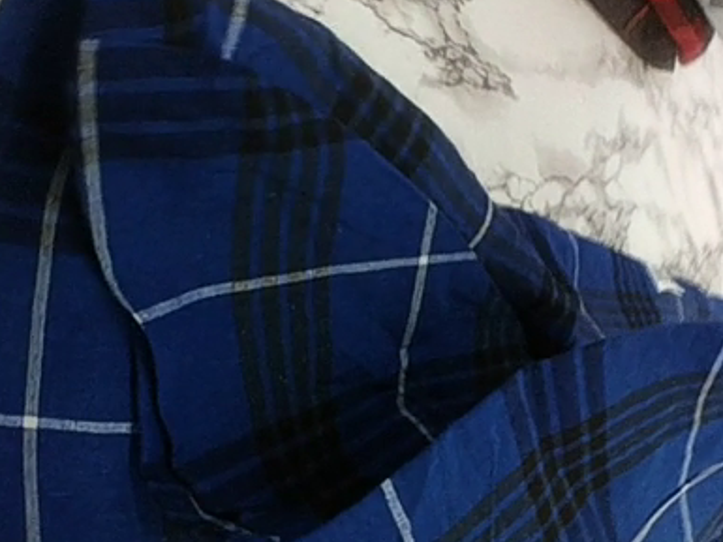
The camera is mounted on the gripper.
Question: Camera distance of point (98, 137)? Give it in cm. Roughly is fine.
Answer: 13cm.

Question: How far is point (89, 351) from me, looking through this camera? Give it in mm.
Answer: 154mm.

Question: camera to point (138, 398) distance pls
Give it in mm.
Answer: 162mm.

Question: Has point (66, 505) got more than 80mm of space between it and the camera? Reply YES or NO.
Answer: YES.

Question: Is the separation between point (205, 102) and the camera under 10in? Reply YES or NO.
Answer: YES.

